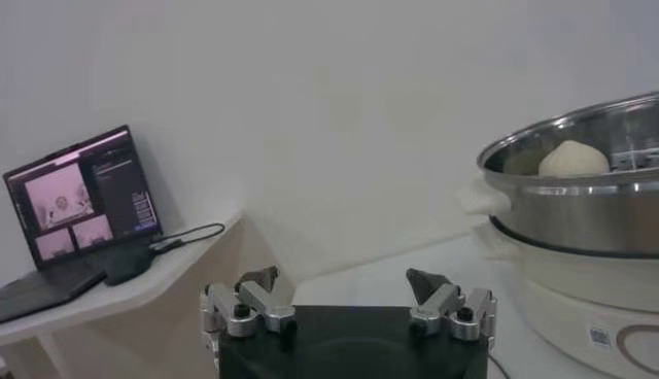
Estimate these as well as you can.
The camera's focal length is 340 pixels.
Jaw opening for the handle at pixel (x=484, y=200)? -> I'd say 5.5 cm.
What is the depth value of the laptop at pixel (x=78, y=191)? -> It's roughly 74.9 cm from the lens.
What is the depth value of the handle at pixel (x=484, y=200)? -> 36.7 cm from the camera.
